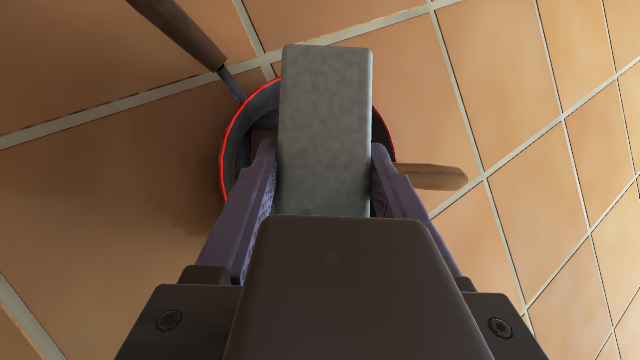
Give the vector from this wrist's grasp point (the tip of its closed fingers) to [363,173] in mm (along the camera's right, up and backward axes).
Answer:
(21, -13, 25)

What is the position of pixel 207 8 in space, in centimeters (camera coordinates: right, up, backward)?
(-9.9, 15.1, -24.2)

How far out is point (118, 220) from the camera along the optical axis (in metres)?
0.216

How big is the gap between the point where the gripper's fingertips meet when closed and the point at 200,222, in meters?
0.140

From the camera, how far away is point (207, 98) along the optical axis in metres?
0.243

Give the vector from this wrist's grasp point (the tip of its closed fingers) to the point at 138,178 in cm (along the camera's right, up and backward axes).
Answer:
(-14.8, -1.5, -5.3)

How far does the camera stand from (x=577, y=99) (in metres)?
0.524

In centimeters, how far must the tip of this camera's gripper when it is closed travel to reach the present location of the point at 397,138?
19.5

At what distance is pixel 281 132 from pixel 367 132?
0.045 metres

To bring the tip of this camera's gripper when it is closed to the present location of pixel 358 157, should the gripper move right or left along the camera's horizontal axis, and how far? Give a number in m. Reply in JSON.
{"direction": "right", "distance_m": 0.018}

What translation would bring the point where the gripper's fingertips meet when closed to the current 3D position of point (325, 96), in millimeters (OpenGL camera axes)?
(1, 28, 22)

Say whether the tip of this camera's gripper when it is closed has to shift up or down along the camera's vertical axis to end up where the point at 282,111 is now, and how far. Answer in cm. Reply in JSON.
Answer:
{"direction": "up", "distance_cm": 2.0}

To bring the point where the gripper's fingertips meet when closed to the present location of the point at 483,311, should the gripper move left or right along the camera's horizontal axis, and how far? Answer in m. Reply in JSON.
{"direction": "right", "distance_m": 0.034}

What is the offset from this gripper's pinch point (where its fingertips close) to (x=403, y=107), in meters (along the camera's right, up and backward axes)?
(0.101, 0.073, -0.171)

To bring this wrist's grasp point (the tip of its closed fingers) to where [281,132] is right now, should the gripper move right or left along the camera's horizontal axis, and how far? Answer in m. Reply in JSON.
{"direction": "left", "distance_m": 0.022}

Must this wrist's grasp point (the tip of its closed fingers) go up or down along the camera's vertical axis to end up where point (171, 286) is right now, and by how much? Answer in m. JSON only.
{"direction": "down", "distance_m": 0.040}

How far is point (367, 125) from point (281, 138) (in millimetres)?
46

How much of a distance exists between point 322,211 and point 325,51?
8.5cm

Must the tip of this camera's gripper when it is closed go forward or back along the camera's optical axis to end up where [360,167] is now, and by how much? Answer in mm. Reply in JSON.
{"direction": "back", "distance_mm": 25}

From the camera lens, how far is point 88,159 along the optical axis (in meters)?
0.207
